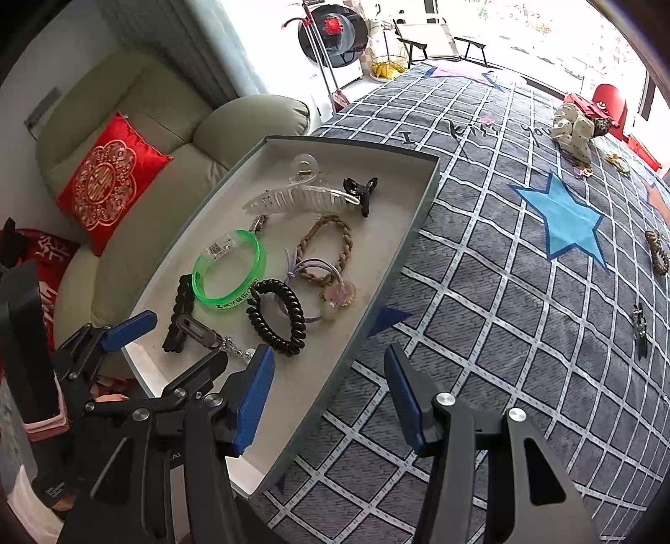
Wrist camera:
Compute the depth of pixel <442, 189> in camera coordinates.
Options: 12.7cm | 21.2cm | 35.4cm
21.2cm
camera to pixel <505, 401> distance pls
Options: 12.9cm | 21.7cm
12.9cm
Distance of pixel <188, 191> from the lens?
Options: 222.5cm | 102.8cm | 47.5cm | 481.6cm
47.5cm
